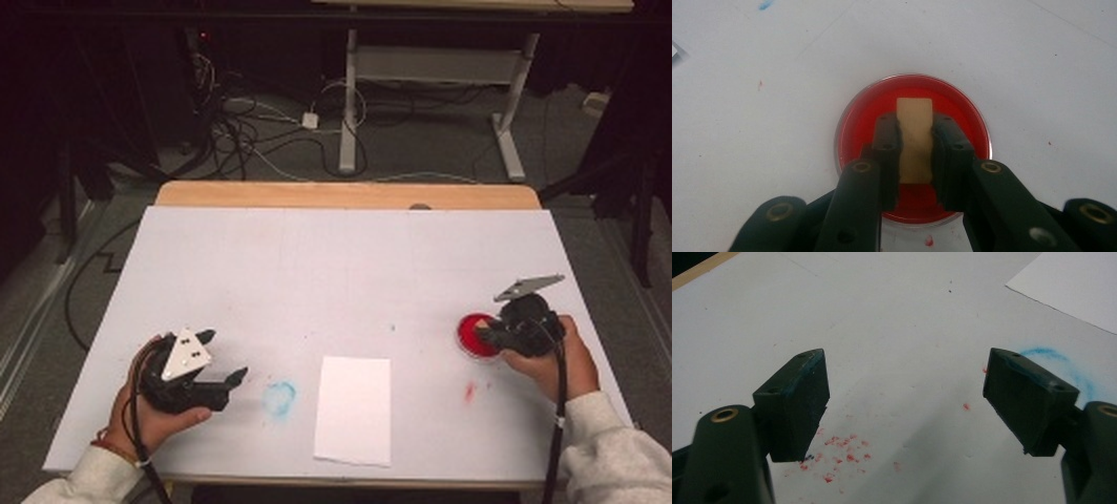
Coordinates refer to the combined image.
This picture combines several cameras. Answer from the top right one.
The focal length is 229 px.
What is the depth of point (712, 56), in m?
0.141
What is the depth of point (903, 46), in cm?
14.6
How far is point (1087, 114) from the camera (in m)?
0.136
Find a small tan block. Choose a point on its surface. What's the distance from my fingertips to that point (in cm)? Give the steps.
Where the fingertips would meet: pixel (912, 143), depth ≈ 11.2 cm
Small tan block: pixel (914, 137), depth ≈ 9.3 cm
Forward = object depth - fingertip depth = 9.3 - 11.2 = -1.9 cm
Right of the fingertips ≈ 0.0 cm
Down from the fingertips ≈ -0.4 cm
Total distance = √(forward² + right² + down²) = √((-1.9)² + 0.0² + (-0.4)²) = 1.9 cm
